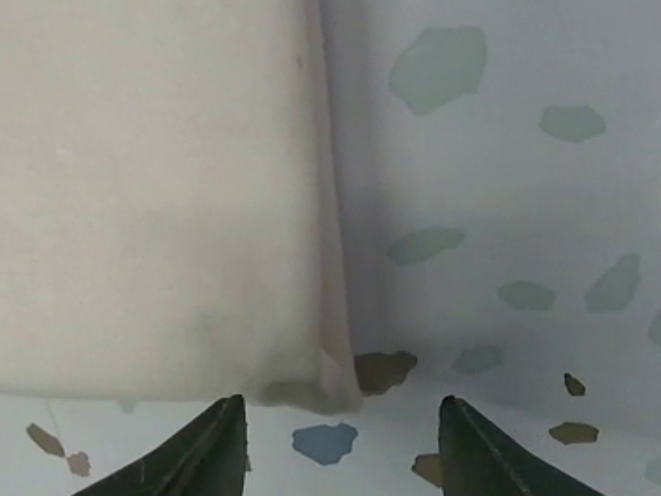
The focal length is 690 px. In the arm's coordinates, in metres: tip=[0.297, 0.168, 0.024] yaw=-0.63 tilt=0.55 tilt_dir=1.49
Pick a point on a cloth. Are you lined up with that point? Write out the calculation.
Cloth: pixel (55, 183)
Where the gripper would land: (351, 399)
Offset right in the picture ≈ -0.062 m
Offset up in the picture ≈ 0.048 m
Picture right, in the arm's axes = (cos(yaw), sin(yaw)) = (cos(-0.63), sin(-0.63)) = (0.808, -0.589)
Picture up, in the arm's axes = (-sin(yaw), cos(yaw)) = (0.589, 0.808)
Move = offset right * picture right + offset up * picture up = -0.062 * (0.808, -0.589) + 0.048 * (0.589, 0.808) = (-0.022, 0.075) m
Goal = tip + move = (0.297, 0.168) + (-0.022, 0.075) = (0.275, 0.243) m
Length of the move = sqrt((-0.022)^2 + 0.075^2) = 0.078 m
Lined up (within 0.02 m)? 0.078 >= 0.02, so no
